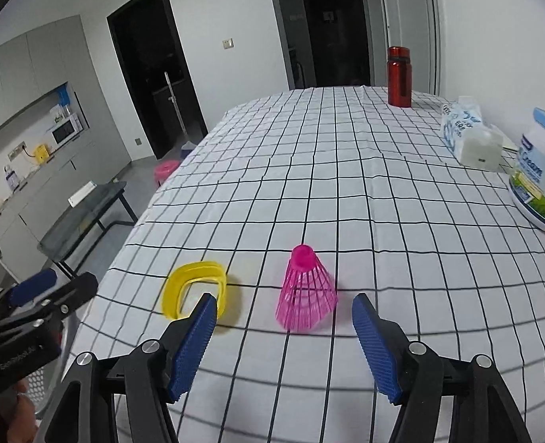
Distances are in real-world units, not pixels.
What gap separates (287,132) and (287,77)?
5.672 ft

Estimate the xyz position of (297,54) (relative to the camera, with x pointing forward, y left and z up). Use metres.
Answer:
(2.621, -0.289, 2.183)

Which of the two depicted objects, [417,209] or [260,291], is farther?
[417,209]

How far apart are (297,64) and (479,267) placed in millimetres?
3311

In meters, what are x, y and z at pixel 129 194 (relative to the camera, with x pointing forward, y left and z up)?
(2.193, 1.466, 0.298)

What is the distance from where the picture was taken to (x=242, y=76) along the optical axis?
1.915 m

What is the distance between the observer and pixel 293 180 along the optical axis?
0.363 meters

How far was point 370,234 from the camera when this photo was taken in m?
0.256

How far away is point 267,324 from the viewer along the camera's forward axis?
0.669 feet

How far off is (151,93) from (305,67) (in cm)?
197.3

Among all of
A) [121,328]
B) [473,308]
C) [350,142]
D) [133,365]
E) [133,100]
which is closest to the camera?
[133,365]

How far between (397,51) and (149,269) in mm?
749

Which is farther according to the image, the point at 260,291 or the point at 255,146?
the point at 255,146

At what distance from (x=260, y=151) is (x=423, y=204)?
0.309m

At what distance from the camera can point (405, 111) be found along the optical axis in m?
0.543

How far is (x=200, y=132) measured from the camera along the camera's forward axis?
2853 millimetres

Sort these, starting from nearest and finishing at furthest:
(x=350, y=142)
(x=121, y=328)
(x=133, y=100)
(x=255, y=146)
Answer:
(x=121, y=328) → (x=350, y=142) → (x=255, y=146) → (x=133, y=100)

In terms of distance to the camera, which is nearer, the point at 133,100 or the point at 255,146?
the point at 255,146

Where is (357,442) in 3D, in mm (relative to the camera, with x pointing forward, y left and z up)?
(112, -59, -155)

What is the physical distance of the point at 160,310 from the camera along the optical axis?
0.768ft

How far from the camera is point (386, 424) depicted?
11.6cm

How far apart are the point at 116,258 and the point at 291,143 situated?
37.8 cm

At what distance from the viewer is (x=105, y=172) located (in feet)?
7.882
